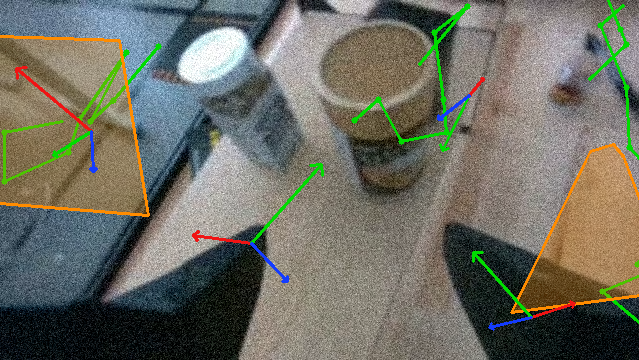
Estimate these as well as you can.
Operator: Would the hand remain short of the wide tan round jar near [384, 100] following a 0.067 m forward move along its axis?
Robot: No
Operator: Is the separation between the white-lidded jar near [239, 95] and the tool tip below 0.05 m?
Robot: No
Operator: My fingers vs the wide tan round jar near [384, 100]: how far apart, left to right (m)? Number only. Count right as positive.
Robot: 0.017
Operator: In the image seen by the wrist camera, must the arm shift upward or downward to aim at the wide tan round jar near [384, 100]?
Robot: up
